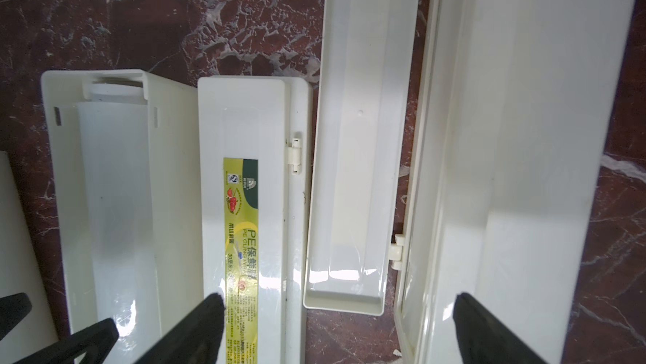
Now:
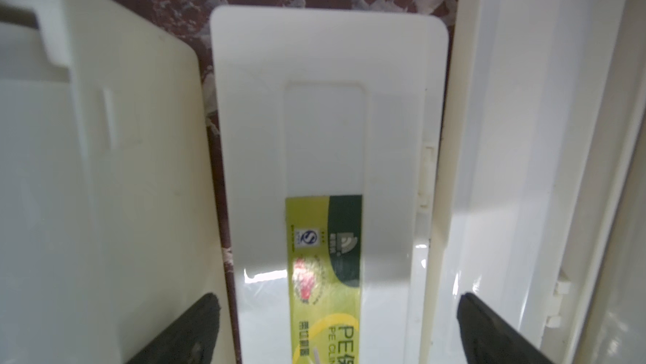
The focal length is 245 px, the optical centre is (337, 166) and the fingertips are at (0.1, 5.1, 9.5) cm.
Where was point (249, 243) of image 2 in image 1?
[206, 177]
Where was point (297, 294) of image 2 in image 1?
[228, 207]
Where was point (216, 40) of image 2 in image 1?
[199, 91]
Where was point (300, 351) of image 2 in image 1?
[229, 240]
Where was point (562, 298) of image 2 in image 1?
[401, 248]
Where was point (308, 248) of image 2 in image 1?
[233, 184]
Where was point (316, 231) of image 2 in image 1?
[237, 176]
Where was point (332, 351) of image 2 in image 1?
[244, 243]
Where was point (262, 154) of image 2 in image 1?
[214, 136]
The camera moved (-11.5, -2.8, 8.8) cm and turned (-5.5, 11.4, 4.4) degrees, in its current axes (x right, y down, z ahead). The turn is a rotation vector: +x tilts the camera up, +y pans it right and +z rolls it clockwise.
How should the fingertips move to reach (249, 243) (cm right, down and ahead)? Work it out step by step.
In image 1: (206, 177)
Lens distortion: small
Corrected for the turn = (206, 177) rotated by (5.5, -11.4, -4.4) degrees = (136, 167)
Parallax in x = 136 - 249 = -113 px
Pixels from centre = 136 - 337 = -201 px
Depth = (focal length × move right - pixels from centre × move ahead) / parallax = (245 × (-11.5) - (-201) × 8.8) / (-113) = (-2817.5 - (-1768.8)) / (-113) = -1048.7 / (-113) = 9.3 cm
Right of the camera ≈ -3.3 cm
Down from the camera ≈ 2.7 cm
From the fingertips = (right, down, depth) - fingertips = (-3.3, 2.7, 9.3) - (0.1, 5.1, 9.5) = (-3.4, -2.4, -0.2) cm
Would closing now pinch that exact spot? no
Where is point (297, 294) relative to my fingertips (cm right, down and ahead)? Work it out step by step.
In image 1: (228, 207)
Lens distortion: small
Corrected for the turn = (228, 207) rotated by (5.5, -11.4, -4.4) degrees = (168, 198)
Parallax in x = 168 - 297 = -129 px
Pixels from centre = 168 - 337 = -169 px
Depth = (focal length × move right - pixels from centre × move ahead) / parallax = (245 × (-11.5) - (-169) × 8.8) / (-129) = (-2817.5 - (-1487.2)) / (-129) = -1330.3 / (-129) = 10.3 cm
Right of the camera ≈ -1.7 cm
Down from the camera ≈ 5.0 cm
From the fingertips = (right, down, depth) - fingertips = (-1.7, 5.0, 10.3) - (0.1, 5.1, 9.5) = (-1.8, -0.1, 0.8) cm
Would closing now pinch that exact spot? maybe
